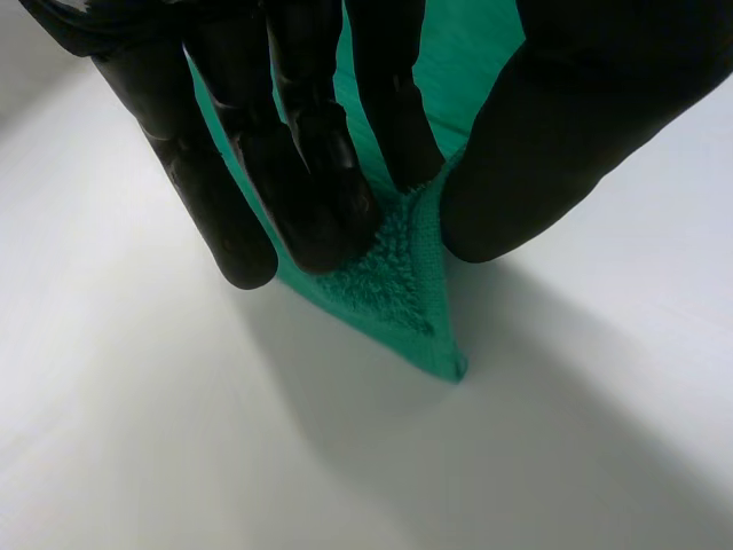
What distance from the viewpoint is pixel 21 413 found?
282 mm

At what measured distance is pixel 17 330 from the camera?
31.7 centimetres

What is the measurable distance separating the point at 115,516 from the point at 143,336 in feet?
0.343

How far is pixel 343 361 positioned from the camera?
9.87 inches

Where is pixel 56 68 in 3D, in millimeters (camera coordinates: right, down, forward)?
(-384, -260, 550)

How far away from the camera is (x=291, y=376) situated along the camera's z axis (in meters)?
0.254

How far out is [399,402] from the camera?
0.232 metres

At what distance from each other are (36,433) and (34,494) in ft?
0.119

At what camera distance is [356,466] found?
0.729 feet

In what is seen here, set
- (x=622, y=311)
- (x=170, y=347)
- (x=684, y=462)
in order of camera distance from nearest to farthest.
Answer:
(x=684, y=462) → (x=622, y=311) → (x=170, y=347)

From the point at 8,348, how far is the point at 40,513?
0.124 metres

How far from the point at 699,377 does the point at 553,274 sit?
3.17 inches

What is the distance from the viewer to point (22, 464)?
265mm

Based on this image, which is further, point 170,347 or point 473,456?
point 170,347

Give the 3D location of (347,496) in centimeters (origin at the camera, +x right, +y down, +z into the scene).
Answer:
(-1.0, 10.5, 21.6)

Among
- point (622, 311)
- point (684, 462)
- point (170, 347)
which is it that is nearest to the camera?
point (684, 462)

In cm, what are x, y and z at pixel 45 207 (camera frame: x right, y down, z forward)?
(-28.0, -6.2, 38.7)

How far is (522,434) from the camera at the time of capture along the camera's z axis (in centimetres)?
21.2

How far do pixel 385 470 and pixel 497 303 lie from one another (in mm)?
105

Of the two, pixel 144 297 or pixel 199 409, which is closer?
pixel 199 409

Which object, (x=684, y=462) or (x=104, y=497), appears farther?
(x=104, y=497)

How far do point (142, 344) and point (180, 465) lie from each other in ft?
0.283

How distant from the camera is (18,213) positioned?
0.395m
